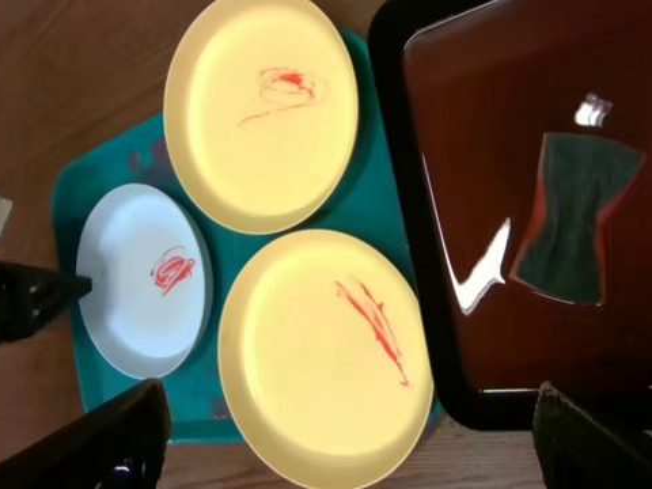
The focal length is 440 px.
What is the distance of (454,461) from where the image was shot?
0.991 ft

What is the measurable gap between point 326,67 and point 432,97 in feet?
0.271

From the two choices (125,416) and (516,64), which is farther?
(516,64)

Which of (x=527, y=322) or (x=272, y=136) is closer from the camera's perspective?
(x=527, y=322)

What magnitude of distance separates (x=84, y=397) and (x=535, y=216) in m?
0.491

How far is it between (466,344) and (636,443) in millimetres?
231

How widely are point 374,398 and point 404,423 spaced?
2.7 centimetres

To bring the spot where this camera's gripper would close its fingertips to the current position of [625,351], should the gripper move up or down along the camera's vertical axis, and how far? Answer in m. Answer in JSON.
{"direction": "down", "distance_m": 0.028}

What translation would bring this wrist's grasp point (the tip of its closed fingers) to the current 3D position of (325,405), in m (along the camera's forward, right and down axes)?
(0.244, -0.005, 0.089)

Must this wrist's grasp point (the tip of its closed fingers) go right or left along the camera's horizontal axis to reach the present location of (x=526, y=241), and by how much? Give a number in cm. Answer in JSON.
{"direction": "right", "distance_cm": 11.5}

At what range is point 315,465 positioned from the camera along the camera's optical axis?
1.086 feet

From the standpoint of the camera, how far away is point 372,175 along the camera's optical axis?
0.324 meters

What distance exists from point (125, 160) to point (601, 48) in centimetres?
43.0

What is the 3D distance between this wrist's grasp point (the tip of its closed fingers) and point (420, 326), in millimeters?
210

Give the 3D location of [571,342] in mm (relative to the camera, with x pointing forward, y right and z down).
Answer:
(260, 149, 60)

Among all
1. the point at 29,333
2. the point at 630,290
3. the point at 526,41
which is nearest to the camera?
the point at 630,290

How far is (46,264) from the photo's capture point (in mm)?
551

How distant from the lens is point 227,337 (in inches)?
14.56

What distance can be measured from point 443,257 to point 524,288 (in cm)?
5.6

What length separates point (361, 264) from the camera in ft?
1.048

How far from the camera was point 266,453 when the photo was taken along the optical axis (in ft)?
1.127

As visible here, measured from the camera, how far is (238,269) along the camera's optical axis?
393 mm

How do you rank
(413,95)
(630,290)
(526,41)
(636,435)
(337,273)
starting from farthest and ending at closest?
(337,273)
(413,95)
(526,41)
(630,290)
(636,435)

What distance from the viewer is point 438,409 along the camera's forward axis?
0.290 metres

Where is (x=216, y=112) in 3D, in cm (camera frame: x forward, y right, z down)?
(38.1, -9.3, -11.3)

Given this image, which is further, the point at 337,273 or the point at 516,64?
the point at 337,273

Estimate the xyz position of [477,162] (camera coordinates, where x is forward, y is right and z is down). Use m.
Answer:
(0.285, 0.100, -0.054)
